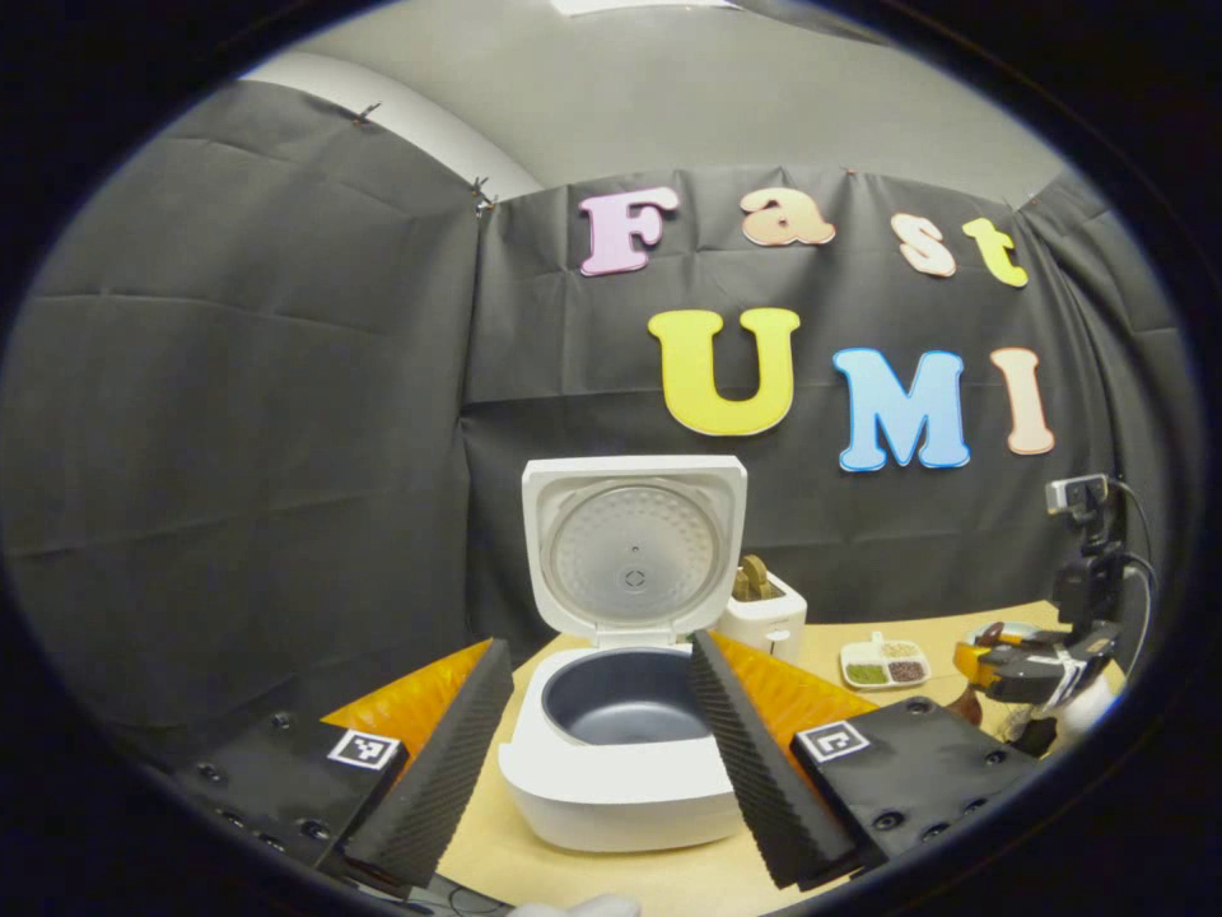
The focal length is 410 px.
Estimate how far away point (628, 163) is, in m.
2.241
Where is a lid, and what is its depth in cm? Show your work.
Position in the image: (630, 513)
Opposite edges: (529, 554), (738, 546)
Size in the image = √((738 - 529)² + (554 - 546)²) = 209 px
Actual size ≈ 25.4 cm
Distance from the camera = focal length · actual size / size in the image = 410 · 25.4 / 209 = 49.8 cm
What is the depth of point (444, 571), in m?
0.985
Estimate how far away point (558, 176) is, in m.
2.508
